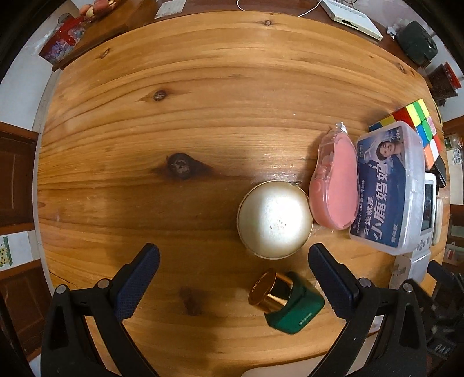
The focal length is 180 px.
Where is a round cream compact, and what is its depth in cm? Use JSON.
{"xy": [274, 219], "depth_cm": 10.5}
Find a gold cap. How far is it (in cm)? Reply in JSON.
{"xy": [269, 295], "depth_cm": 9.2}
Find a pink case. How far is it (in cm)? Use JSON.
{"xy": [334, 186], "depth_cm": 10.5}
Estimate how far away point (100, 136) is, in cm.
12.5
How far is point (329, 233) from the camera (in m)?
0.123
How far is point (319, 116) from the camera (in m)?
0.123
